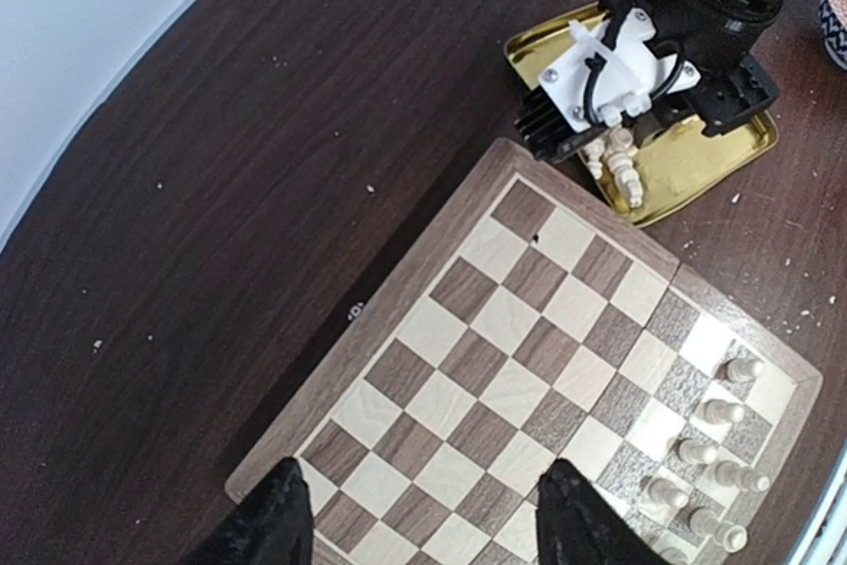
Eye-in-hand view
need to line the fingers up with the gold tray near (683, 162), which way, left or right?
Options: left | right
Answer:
right
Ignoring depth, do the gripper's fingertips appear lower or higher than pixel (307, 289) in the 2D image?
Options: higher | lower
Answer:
lower
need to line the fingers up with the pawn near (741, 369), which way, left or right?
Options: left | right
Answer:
right
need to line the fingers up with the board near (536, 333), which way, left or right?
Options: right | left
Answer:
right
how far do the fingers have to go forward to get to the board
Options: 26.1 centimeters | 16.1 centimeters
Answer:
16.1 centimeters
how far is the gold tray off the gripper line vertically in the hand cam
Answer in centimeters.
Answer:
Up 0.2 centimeters
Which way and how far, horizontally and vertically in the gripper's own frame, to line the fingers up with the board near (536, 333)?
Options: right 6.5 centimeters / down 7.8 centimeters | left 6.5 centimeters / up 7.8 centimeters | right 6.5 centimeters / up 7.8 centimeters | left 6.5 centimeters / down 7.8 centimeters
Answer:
right 6.5 centimeters / down 7.8 centimeters
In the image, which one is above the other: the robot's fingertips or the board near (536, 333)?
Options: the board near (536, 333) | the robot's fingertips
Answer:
the board near (536, 333)
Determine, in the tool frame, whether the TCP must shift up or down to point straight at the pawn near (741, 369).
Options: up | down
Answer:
down
